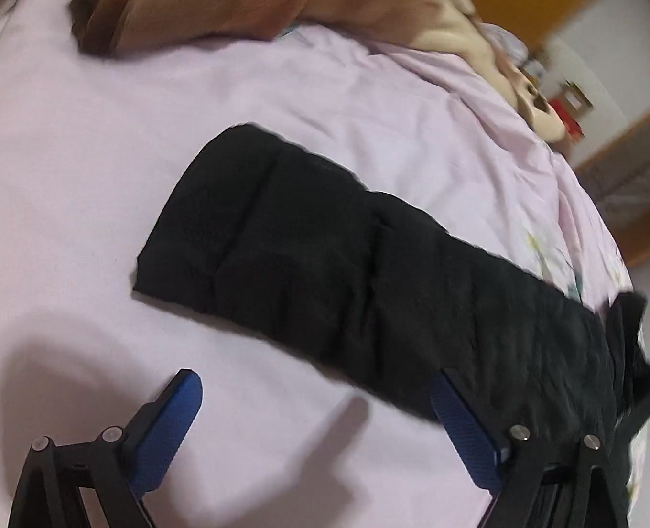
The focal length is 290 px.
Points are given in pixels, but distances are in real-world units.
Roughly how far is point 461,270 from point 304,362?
120mm

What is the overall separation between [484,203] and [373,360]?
231 millimetres

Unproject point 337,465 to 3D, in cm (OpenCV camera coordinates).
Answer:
(0.6, 9.1, 11.2)

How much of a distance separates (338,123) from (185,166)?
0.473 ft

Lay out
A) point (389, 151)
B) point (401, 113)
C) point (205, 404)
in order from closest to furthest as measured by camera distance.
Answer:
point (205, 404) → point (389, 151) → point (401, 113)

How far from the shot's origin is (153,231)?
13.0cm

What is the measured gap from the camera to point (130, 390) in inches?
3.74

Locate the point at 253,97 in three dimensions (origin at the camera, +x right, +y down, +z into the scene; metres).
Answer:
(-0.058, -0.140, 0.213)

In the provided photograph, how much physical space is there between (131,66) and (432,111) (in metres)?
0.353

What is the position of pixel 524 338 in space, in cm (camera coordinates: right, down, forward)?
(15.2, 5.3, 18.2)

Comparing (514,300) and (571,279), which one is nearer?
(514,300)

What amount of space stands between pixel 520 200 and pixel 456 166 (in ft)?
0.396

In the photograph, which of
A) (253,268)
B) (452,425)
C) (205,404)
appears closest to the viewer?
(452,425)

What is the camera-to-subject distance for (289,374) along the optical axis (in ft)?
0.417

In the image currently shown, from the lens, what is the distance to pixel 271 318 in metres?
0.128

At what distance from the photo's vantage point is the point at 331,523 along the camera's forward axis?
0.096 metres

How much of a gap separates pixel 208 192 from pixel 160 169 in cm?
4.5

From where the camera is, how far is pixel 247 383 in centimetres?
11.8

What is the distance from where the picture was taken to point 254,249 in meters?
0.130

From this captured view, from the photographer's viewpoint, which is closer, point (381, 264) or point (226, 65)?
point (381, 264)

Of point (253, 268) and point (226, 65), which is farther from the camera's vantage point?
point (226, 65)

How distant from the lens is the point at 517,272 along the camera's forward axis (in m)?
0.210

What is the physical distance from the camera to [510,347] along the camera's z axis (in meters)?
0.174
